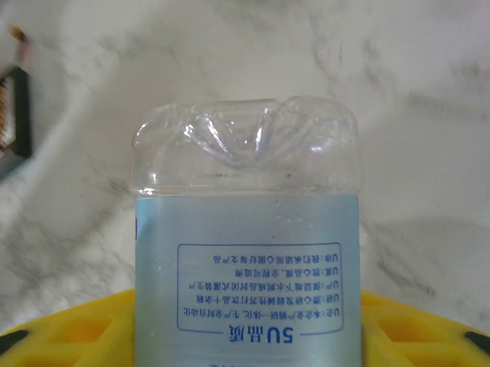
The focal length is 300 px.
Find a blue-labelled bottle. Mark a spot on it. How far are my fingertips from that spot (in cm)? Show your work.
Where the fingertips would meet: at (246, 302), depth ≈ 9.3 cm
Blue-labelled bottle: at (261, 221), depth ≈ 6.2 cm
Ahead = object depth − fingertip depth = 6.2 − 9.3 = -3.1 cm
Right of the fingertips ≈ 0.3 cm
Down from the fingertips ≈ -2.9 cm
Total distance = √(ahead² + right² + down²) = √((-3.1)² + 0.3² + (-2.9)²) = 4.3 cm
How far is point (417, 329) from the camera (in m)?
0.07
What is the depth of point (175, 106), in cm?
26.5
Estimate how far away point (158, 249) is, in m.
0.06
